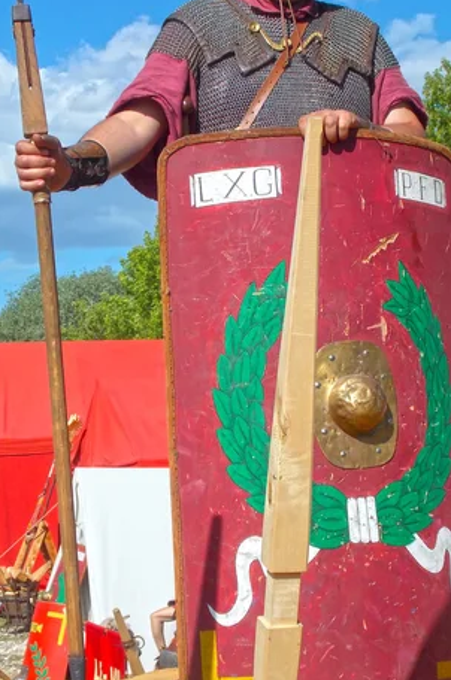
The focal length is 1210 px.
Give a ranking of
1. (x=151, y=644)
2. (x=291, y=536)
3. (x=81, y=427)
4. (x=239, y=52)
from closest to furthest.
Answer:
1. (x=291, y=536)
2. (x=239, y=52)
3. (x=151, y=644)
4. (x=81, y=427)

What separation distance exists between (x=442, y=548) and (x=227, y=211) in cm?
101

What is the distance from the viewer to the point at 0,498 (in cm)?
1463

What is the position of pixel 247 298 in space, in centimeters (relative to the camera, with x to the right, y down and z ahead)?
(5, -10, 299)

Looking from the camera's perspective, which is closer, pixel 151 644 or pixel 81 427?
pixel 151 644

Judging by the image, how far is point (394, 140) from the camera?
3090 mm

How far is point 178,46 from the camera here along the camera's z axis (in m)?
3.52

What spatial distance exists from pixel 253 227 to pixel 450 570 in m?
1.00

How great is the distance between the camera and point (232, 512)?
2.96 m

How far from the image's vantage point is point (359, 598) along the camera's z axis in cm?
291

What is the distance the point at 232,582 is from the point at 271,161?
1.04m

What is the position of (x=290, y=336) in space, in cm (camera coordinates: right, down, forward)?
(11, -1, 204)

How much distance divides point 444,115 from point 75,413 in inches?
451

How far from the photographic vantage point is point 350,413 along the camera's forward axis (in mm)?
2838

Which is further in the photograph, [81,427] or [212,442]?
[81,427]

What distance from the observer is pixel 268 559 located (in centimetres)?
201

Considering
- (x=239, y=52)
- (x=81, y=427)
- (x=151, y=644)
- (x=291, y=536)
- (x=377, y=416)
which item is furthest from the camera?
(x=81, y=427)

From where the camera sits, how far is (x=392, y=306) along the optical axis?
3005 mm

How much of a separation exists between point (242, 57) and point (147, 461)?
34.9 ft

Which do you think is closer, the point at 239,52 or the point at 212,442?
the point at 212,442

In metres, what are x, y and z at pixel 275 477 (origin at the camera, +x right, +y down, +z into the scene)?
(0.08, 0.23, 2.02)

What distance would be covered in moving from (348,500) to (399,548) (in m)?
0.19

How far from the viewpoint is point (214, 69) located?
354 centimetres
